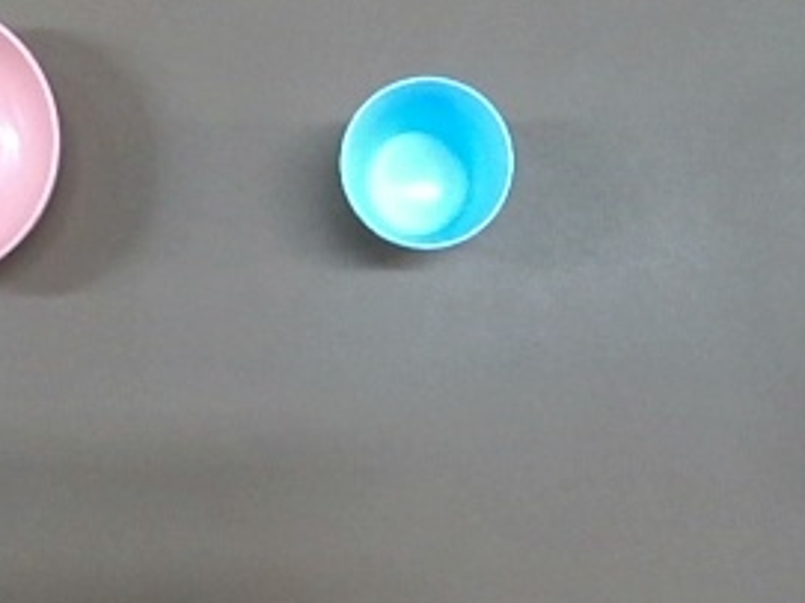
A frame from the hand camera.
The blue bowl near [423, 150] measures 3.2 in across.
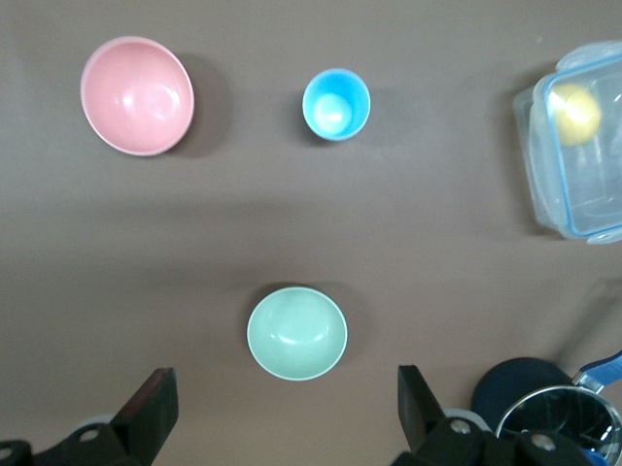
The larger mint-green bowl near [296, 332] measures 5.6 in across.
